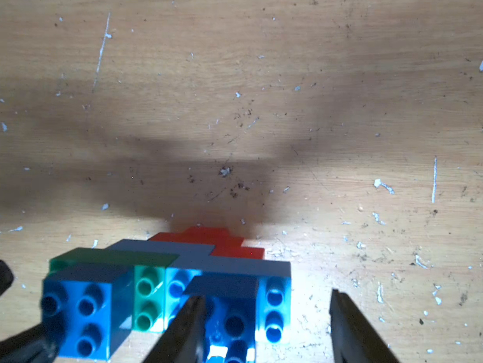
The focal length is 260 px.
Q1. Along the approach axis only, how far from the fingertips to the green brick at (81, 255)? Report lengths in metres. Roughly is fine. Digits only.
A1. 0.03

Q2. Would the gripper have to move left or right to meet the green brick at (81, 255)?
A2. left

